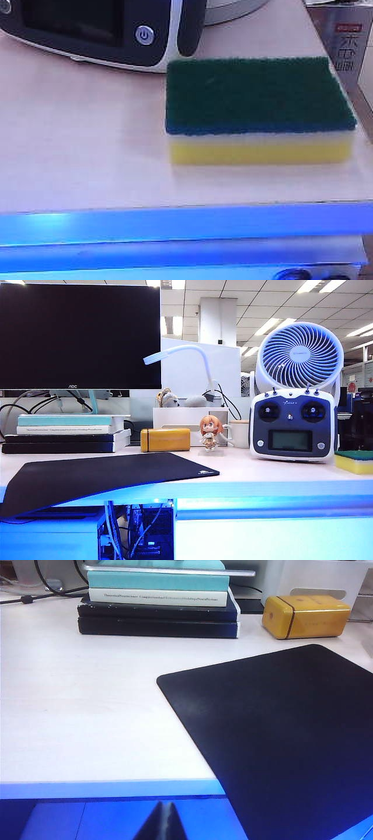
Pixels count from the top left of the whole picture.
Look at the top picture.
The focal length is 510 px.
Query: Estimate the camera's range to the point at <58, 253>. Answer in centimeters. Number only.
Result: 29.7
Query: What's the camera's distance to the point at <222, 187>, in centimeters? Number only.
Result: 28.4
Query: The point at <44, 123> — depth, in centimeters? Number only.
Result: 32.8
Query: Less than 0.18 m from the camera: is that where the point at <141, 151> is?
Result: no
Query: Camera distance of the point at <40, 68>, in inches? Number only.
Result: 14.9
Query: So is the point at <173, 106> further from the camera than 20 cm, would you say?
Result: yes
